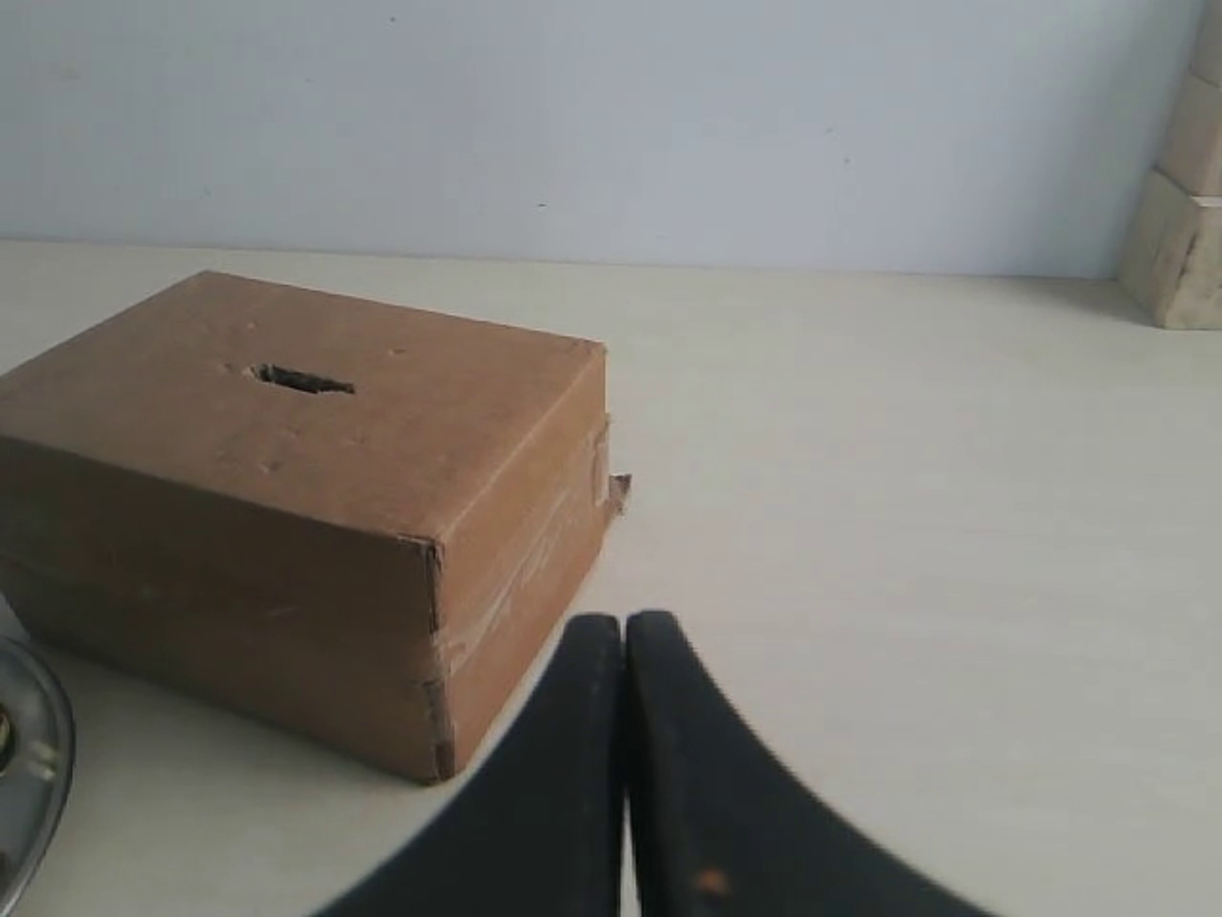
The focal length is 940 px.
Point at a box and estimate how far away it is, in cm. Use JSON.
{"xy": [285, 516], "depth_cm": 28.2}
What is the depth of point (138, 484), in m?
0.303
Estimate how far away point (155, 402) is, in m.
0.331
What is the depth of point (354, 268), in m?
0.698
